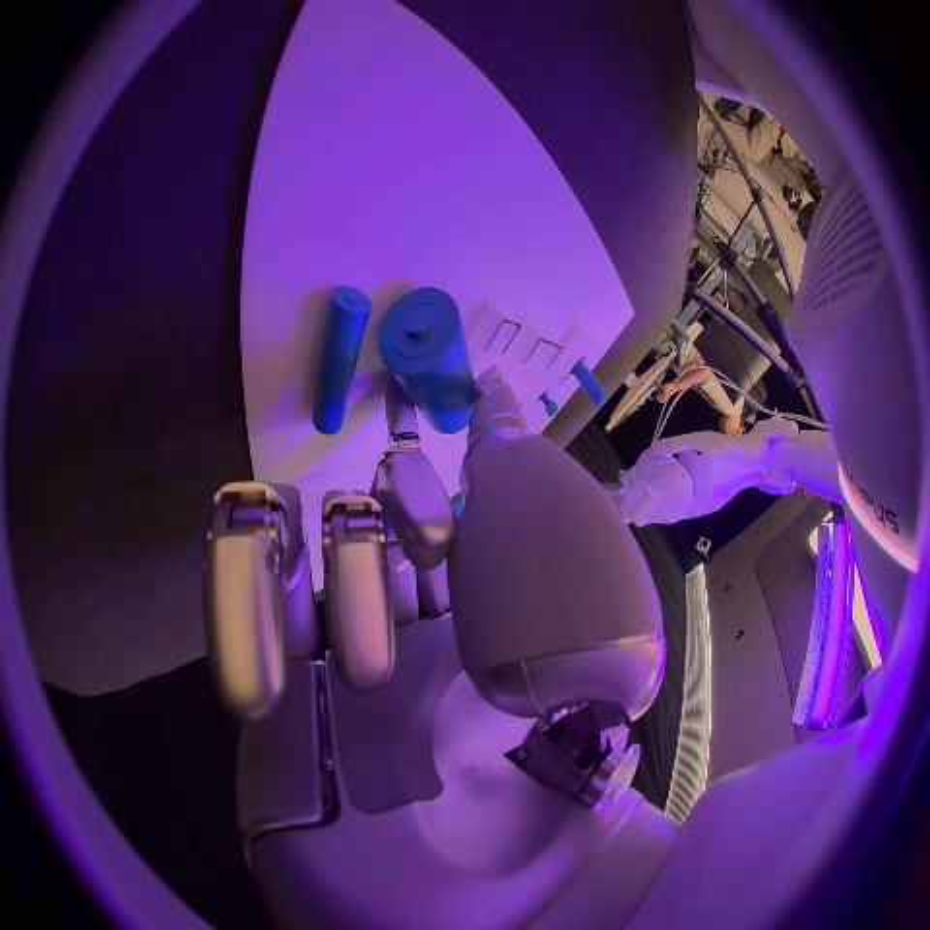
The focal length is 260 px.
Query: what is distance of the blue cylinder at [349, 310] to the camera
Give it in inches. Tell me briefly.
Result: I'd estimate 2.9 inches.
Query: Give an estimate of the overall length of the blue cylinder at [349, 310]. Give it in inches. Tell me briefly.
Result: It measures roughly 1.9 inches.
